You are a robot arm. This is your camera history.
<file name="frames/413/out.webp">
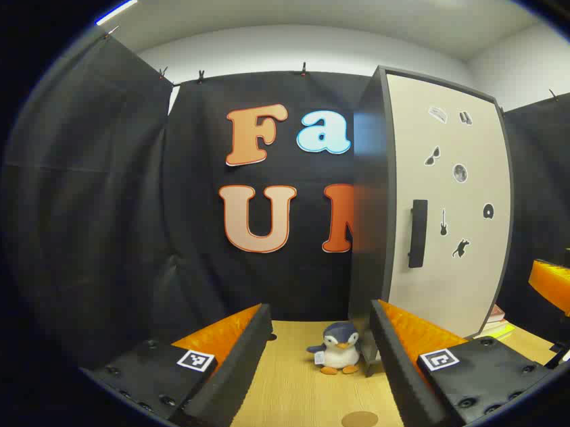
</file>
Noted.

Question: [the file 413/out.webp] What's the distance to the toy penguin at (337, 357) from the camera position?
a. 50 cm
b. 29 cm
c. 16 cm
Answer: a. 50 cm

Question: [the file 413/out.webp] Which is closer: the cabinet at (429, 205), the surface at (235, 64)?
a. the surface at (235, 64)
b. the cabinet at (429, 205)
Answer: b. the cabinet at (429, 205)

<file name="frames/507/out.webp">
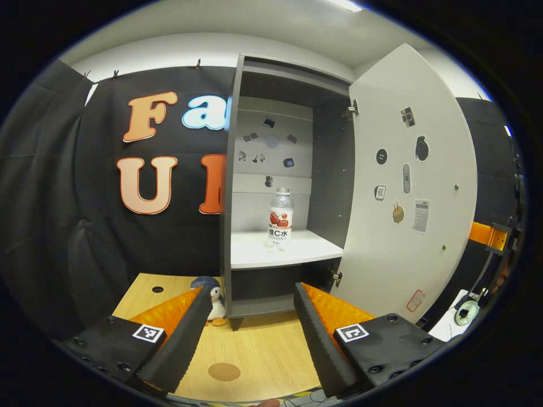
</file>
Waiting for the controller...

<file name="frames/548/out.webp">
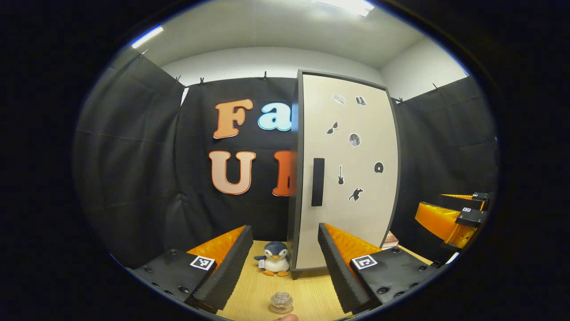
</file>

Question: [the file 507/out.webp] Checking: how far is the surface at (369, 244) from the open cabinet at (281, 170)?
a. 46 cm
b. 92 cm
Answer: a. 46 cm

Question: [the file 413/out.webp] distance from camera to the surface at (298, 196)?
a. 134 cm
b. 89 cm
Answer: b. 89 cm

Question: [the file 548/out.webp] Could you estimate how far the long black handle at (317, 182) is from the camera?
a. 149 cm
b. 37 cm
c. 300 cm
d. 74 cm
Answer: b. 37 cm

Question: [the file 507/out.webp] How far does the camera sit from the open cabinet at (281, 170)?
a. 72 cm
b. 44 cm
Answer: a. 72 cm

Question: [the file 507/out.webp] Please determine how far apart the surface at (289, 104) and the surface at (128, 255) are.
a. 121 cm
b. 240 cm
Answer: a. 121 cm

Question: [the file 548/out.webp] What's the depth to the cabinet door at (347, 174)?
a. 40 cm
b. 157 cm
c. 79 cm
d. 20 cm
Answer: a. 40 cm

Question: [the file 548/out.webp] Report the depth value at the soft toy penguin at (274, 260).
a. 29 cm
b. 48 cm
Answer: b. 48 cm

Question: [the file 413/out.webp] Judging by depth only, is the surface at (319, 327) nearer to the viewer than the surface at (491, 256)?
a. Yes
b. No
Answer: b. No

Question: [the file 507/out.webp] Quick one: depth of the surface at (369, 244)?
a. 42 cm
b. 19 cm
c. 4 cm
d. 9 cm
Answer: a. 42 cm

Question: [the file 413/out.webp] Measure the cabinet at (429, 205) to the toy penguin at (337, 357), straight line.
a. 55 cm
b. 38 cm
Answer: a. 55 cm

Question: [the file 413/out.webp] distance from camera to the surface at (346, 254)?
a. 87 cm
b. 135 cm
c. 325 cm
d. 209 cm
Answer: a. 87 cm

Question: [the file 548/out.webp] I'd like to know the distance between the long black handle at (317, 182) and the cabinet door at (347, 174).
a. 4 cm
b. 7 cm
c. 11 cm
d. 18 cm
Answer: c. 11 cm

